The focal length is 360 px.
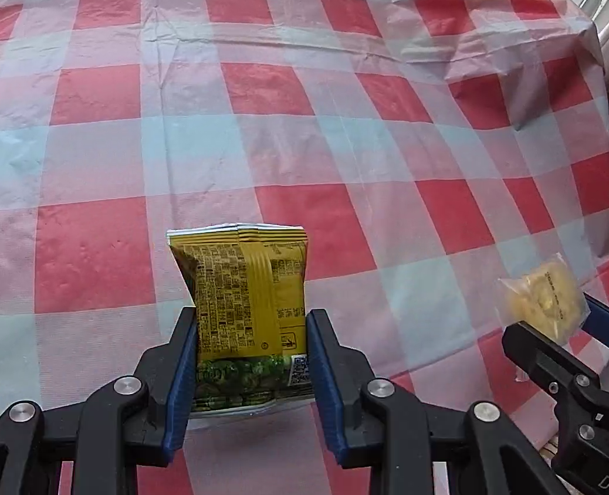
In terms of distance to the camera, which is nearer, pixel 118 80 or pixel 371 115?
pixel 118 80

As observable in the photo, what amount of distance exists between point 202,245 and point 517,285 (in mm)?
140

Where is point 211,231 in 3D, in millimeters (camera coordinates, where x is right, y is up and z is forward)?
(-32, 5, 121)

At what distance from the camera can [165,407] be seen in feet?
0.22

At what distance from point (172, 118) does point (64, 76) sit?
87 mm

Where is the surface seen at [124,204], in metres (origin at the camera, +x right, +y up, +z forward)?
(-0.086, 0.020, 0.158)

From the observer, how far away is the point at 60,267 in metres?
0.13

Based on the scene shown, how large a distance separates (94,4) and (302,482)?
355 mm

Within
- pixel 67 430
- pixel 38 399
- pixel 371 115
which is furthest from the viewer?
pixel 371 115

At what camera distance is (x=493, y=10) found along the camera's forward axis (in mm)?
288

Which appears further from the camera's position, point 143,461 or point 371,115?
point 371,115

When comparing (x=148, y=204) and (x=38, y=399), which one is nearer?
(x=38, y=399)

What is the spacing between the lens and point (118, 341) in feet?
0.43

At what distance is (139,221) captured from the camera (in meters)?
0.16

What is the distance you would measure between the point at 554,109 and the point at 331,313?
0.33 m

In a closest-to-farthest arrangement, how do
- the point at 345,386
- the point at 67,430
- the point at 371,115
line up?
the point at 67,430, the point at 345,386, the point at 371,115

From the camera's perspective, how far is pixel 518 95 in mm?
297

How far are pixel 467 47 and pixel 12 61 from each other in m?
0.41

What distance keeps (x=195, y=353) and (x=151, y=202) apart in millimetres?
95

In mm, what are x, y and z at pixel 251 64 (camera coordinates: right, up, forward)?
(-35, 132, 235)

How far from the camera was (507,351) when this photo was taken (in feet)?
0.48

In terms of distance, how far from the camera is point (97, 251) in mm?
144

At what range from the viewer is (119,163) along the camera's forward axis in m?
0.17
